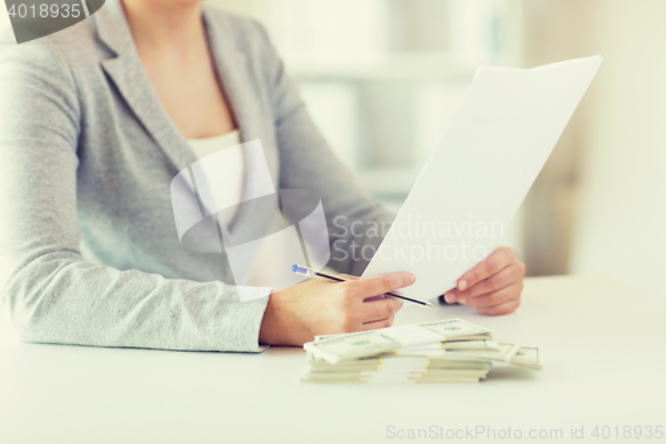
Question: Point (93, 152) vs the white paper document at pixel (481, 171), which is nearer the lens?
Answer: The nearer one is the white paper document at pixel (481, 171).

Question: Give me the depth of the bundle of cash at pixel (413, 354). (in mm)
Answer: Around 794 millimeters.

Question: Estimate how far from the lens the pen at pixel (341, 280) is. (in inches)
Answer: I'd estimate 36.2 inches.

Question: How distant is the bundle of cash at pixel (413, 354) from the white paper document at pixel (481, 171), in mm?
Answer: The distance is about 198 millimeters.

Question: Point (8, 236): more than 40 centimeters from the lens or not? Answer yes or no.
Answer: yes

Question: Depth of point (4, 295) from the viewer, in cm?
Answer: Around 93.1 centimeters.

